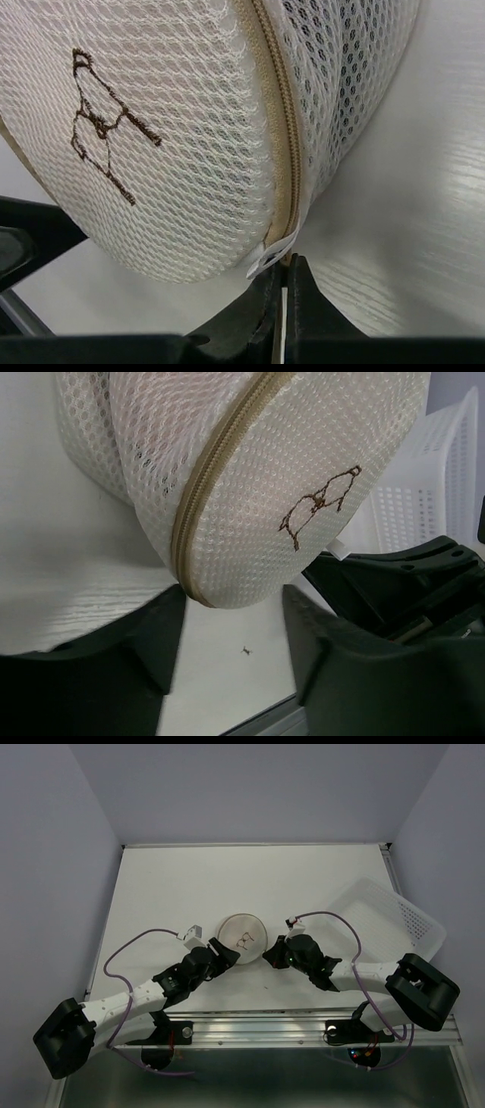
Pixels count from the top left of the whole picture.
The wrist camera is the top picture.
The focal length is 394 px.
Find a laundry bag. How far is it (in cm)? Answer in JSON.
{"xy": [131, 135], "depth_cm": 11.8}
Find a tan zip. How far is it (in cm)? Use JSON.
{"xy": [276, 124], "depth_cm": 10.0}
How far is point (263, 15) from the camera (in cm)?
8.8
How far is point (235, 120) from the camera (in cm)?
10.0
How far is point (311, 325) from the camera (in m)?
0.084
